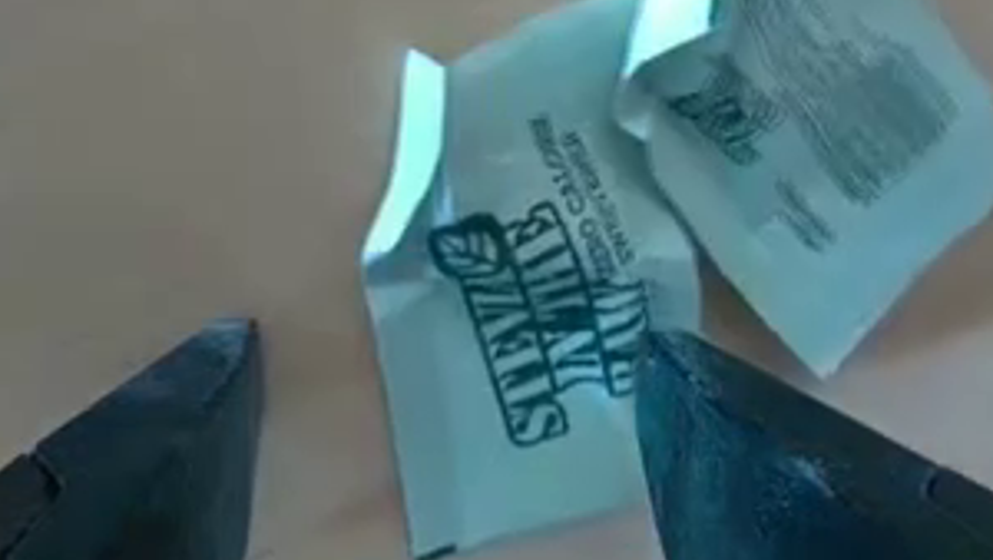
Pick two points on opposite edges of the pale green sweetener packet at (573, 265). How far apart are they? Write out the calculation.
Physical span ~ 3.2 cm
Endpoints: (368, 302), (691, 245)
Span in the image = sqrt((691 - 368)**2 + (302 - 245)**2) = 328 px
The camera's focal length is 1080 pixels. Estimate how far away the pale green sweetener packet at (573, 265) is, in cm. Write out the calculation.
Depth = focal length * physical span / span in the image = 1080 * 3.2 / 328 = 10.5 cm
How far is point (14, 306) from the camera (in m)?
0.10
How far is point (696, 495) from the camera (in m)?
0.09
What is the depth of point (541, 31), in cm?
9.8
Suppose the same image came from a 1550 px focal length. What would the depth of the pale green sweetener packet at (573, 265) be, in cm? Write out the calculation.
Depth = focal length * physical span / span in the image = 1550 * 3.2 / 328 = 15.1 cm
